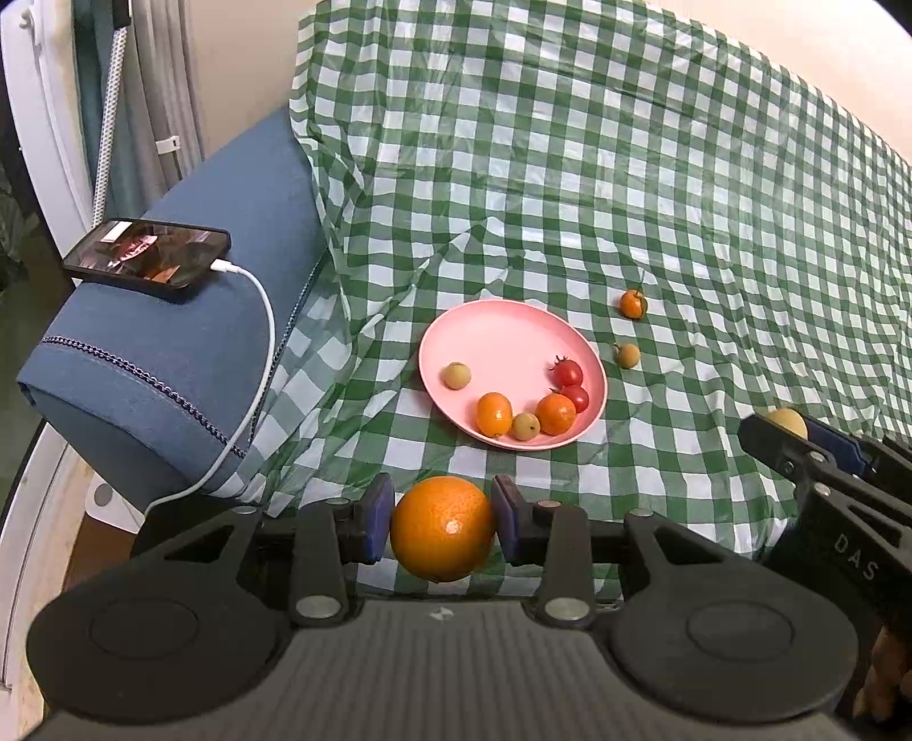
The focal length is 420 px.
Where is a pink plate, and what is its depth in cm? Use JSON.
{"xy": [508, 343], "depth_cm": 46.6}
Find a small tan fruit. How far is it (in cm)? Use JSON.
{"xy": [628, 353], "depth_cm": 46.4}
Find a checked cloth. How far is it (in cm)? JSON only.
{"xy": [549, 155], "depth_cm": 61.2}
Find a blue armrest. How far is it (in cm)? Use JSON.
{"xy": [147, 384], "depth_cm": 22.3}
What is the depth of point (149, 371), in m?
0.23
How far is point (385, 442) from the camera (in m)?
0.38
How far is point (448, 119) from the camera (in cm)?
57.9
